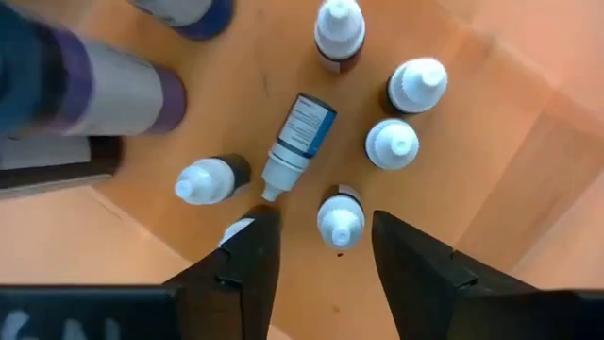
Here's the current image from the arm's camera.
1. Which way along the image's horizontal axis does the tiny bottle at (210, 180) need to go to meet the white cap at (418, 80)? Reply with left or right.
Right.
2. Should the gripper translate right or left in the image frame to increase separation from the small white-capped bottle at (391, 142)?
Left.
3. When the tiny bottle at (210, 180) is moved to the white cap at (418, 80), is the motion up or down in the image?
Up.
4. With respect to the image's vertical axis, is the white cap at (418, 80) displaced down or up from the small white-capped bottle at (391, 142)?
Up.
